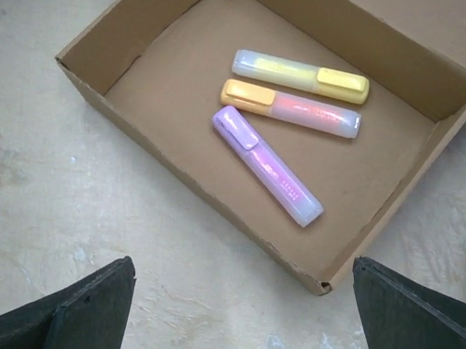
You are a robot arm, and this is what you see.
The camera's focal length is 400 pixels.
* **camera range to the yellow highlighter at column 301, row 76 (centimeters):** 34
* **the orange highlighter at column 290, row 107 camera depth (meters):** 0.33
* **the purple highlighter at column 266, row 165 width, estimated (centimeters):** 2
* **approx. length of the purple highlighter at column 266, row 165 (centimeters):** 12
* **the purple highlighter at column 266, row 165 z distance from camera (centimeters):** 32
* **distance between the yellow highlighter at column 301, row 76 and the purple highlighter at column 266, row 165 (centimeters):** 9
